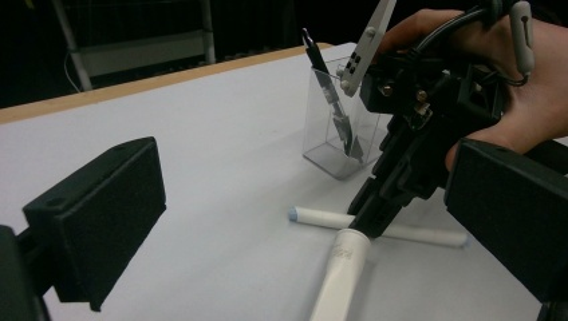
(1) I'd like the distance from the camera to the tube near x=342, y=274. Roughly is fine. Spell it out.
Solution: nineteen centimetres
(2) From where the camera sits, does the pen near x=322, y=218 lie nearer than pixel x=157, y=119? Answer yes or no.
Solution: yes
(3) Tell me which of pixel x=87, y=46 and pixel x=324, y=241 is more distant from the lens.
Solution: pixel x=87, y=46
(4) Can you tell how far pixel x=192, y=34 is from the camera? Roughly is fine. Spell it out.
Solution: one hundred eighty centimetres
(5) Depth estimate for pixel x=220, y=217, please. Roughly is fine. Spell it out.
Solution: twenty-five centimetres
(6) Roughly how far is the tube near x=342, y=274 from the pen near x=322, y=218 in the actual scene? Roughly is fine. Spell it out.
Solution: six centimetres
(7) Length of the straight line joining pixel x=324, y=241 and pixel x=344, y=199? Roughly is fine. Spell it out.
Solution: six centimetres
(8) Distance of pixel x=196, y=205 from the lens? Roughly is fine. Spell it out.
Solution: twenty-six centimetres
